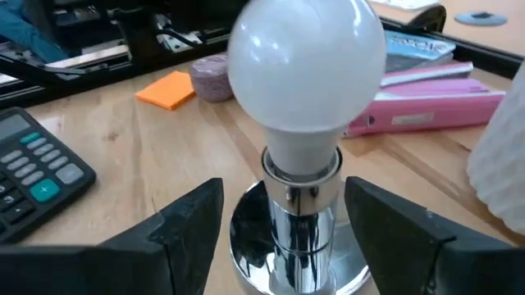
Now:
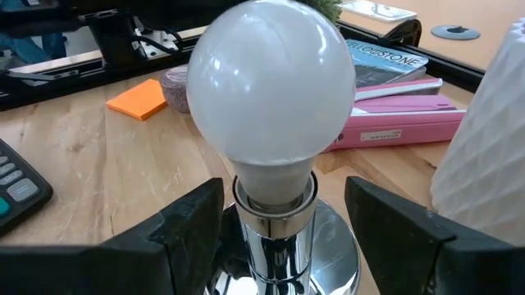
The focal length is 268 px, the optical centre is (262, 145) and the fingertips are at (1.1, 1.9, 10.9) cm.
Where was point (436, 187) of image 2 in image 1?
[474, 168]
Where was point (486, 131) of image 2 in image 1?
out of view
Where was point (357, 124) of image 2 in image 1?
[387, 109]
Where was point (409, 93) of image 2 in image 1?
[438, 78]
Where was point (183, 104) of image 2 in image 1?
[212, 93]
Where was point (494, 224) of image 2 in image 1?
out of view
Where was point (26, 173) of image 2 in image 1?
[71, 159]
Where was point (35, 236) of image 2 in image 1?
[85, 216]
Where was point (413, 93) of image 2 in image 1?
[443, 78]
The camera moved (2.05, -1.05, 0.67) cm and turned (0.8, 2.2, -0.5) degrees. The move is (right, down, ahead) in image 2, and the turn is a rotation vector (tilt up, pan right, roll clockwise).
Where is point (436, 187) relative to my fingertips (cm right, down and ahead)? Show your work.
In image 1: (474, 168)
Lens distortion: small
With the camera's turn undone = (474, 168) rotated by (-0.8, -2.2, 0.5) degrees = (458, 173)
Disparity in x = 458 - 436 = 22 px
Pixels from centre = 458 - 262 = 196 px
Depth = (focal length * move right - pixels from centre * move ahead) / disparity = (268 * 2.05 - 196 * 0.67) / 22 = (549.4 - 131.32) / 22 = 418.08 / 22 = 19.0 cm
Right of the camera ~ 12.5 cm
Down from the camera ~ 3.0 cm
From the fingertips = (right, down, depth) - fingertips = (12.5, 3.0, 19.0) - (1.1, 1.9, 10.9) = (11.4, 1.1, 8.1) cm
Between the fingers? no
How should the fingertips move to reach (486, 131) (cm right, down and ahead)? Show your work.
In image 1: out of view, so can't triangulate
Depth by eye ~ 13.7 cm
Right of the camera ~ 11.6 cm
Down from the camera ~ -0.7 cm
From the fingertips = (right, down, depth) - fingertips = (11.6, -0.7, 13.7) - (1.1, 1.9, 10.9) = (10.5, -2.6, 2.8) cm
Between the fingers? no
